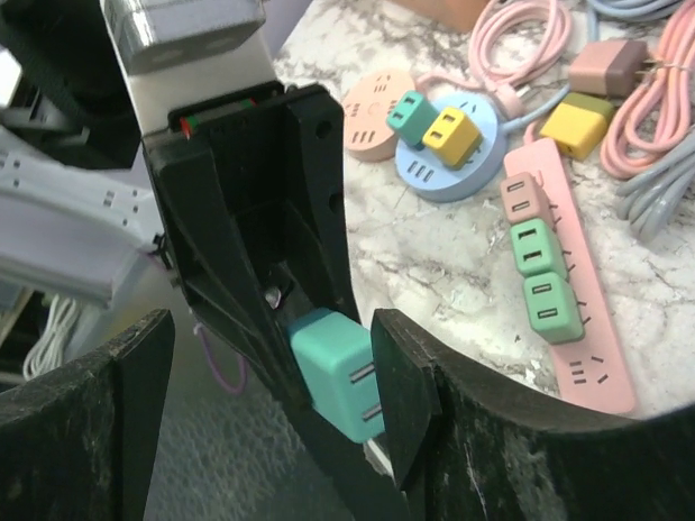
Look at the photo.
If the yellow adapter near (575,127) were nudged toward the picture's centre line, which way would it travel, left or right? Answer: Left
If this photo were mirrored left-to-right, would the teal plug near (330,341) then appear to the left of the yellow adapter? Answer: No
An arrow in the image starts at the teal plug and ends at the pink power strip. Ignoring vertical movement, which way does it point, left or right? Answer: Right
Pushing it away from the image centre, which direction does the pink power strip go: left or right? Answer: Right
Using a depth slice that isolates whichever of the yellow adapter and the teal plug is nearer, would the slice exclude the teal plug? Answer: No
